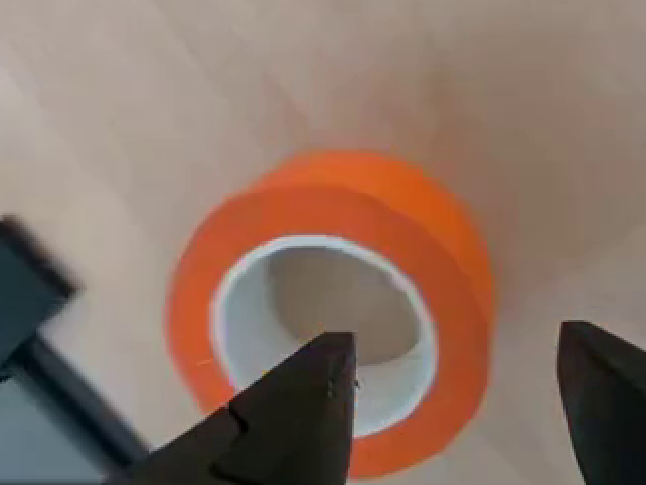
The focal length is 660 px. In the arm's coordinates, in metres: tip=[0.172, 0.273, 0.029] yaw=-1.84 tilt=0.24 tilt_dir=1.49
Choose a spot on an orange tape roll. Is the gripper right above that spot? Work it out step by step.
Orange tape roll: at (331, 306)
Spot straight below the gripper: (460, 333)
Gap right in the image ≈ -0.032 m
Gap up in the image ≈ -0.012 m, after correcting for the viewing angle (in raw pixels, the point is above the landing spot)
Image right, in the arm's axes = (cos(yaw), sin(yaw)) = (cos(-1.84), sin(-1.84)) = (-0.266, -0.964)
Image up, in the arm's axes = (-sin(yaw), cos(yaw)) = (0.964, -0.266)
Move = gap right * image right + gap up * image up = -0.032 * (-0.266, -0.964) + (-0.012) * (0.964, -0.266) = (-0.003, 0.034) m
Target = tip + move = (0.172, 0.273) + (-0.003, 0.034) = (0.169, 0.307) m
Length of the move = sqrt((-0.003)^2 + 0.034^2) = 0.034 m
Lined up (within 0.02 m)? 0.034 >= 0.02, so no
